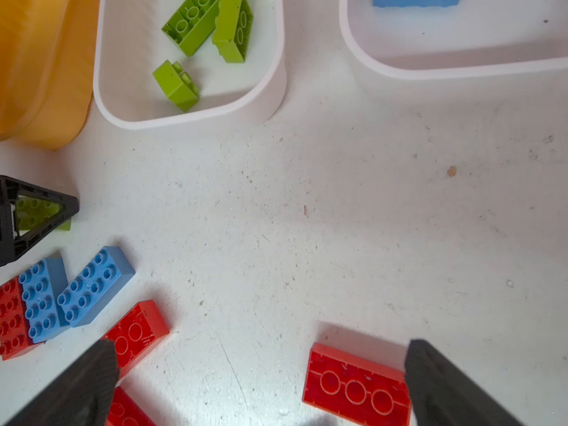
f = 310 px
If this image were projected onto a thin translucent screen, which side of the lime green brick at (235, 16) would the red lego at (353, 388) seem to be on, right or left, to someone standing behind the screen? Answer: left
Suppose this photo were printed on window glass so it reads correctly from indoors. Seen from outdoors, is the red lego at (353, 388) to the left or right of the lime green brick at (235, 16)? Answer: left
If you spun the picture half a turn, which of the lime green brick at (235, 16) or the light blue brick at (106, 274) would sit lower in the frame? Answer: the lime green brick
